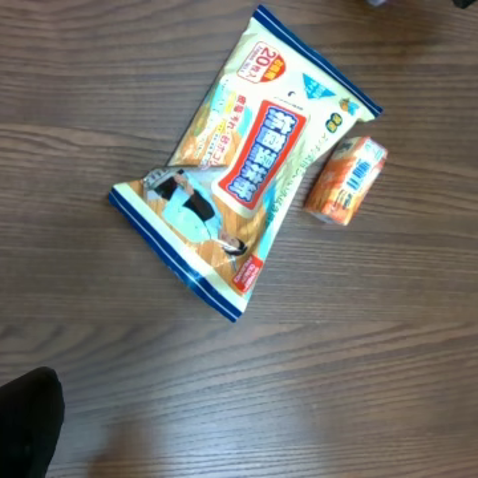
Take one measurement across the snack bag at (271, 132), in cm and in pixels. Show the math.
Physical span ≈ 22.1 cm
Endpoints: (167, 263), (329, 62)
Span in the image = √((329 − 167)² + (263 − 62)²) = 258 px
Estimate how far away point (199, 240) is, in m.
0.327
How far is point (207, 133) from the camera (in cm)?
35.4
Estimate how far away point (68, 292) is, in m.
0.356
